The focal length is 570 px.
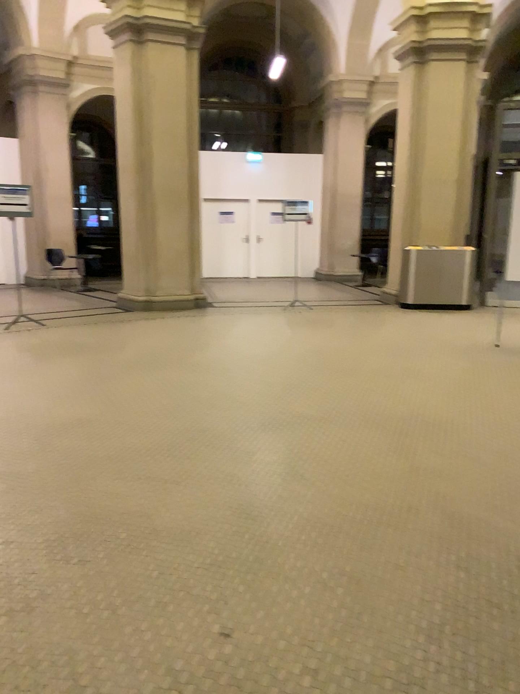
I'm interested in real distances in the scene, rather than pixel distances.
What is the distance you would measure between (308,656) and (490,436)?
2409 millimetres

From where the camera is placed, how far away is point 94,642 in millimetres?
1884

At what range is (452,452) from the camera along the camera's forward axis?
3.51 metres

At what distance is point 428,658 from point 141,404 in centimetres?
294

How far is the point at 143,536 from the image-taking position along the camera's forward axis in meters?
2.52

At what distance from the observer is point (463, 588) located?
2.19 metres

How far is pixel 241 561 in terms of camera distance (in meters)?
2.35

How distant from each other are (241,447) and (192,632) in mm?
1658

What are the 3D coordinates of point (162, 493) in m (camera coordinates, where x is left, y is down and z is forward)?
(0.49, 0.78, 2.92)

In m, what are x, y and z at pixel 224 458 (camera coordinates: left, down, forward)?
(0.20, 0.70, 3.39)

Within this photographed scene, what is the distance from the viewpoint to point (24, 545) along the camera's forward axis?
2441 mm

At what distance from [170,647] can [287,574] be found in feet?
1.85

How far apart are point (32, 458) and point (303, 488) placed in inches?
62.5

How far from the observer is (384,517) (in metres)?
2.72

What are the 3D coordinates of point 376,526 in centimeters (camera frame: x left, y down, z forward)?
(-54, 86, 264)

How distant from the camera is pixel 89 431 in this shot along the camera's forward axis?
149 inches

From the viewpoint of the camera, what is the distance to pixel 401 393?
15.4ft

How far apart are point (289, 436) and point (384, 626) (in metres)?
1.82
